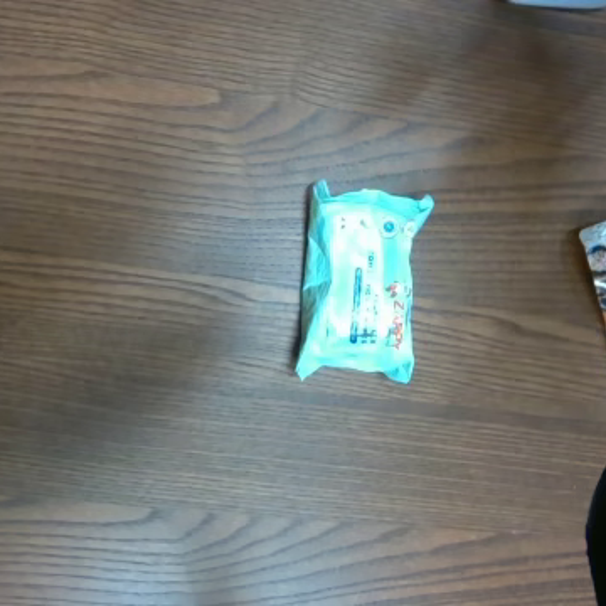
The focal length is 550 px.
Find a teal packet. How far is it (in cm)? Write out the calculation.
Position in the image: (367, 221)
Edge pixels: (351, 367), (373, 191)
Apparent span = sqrt((373 - 351)**2 + (367 - 191)**2) = 177 px
Real span ~ 11.5 cm
Distance from the camera = focal length * real span / apparent span = 550 * 11.5 / 177 = 35.7 cm
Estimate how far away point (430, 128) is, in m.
0.38
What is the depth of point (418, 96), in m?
0.37
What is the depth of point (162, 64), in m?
0.35
